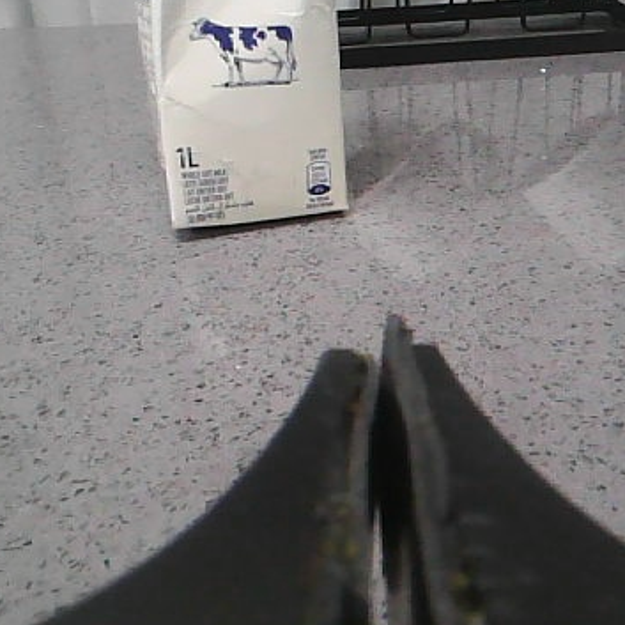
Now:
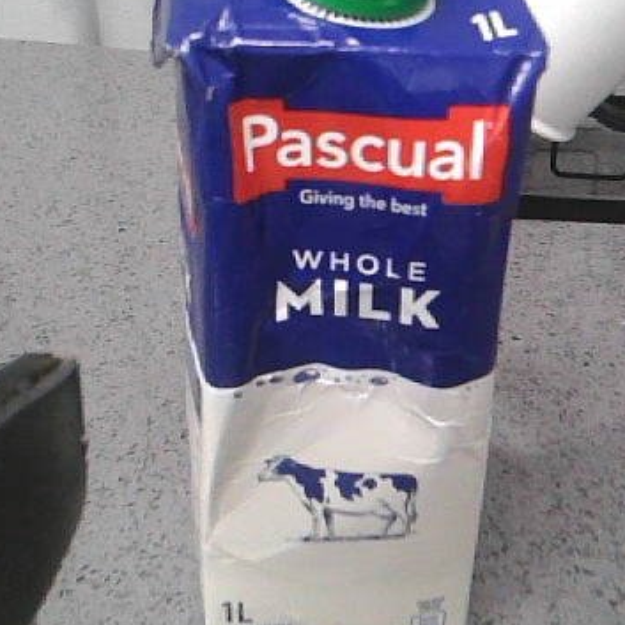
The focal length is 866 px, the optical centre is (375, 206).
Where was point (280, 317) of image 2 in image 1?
out of view
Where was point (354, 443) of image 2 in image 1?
[248, 6]
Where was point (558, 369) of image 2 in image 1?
[415, 118]
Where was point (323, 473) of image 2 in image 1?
[230, 30]
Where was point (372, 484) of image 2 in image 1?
[263, 35]
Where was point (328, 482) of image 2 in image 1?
[235, 36]
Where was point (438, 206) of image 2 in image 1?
out of view
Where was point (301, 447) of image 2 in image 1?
[214, 11]
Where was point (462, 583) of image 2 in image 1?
[337, 137]
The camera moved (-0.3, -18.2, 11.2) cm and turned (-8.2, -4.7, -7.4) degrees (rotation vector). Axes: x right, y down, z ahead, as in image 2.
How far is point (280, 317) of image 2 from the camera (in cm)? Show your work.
In image 1: out of view, so can't triangulate
Estimated depth ≈ 18.5 cm
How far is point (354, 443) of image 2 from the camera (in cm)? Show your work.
In image 1: (248, 6)
Lens distortion: small
Without the rotation = (248, 6) rotated by (8.2, 4.7, 7.4) degrees = (352, -139)
Disparity in y = -139 - 443 = -582 px
Pixels from centre = -139 - 206 = -345 px
Depth = (focal length · move down - pixels from centre · move ahead) / disparity = (866 · (-18.2) - (-345) · 11.2) / (-582) = (-15761.2 - (-3864)) / (-582) = -11897.2 / (-582) = 20.4 cm
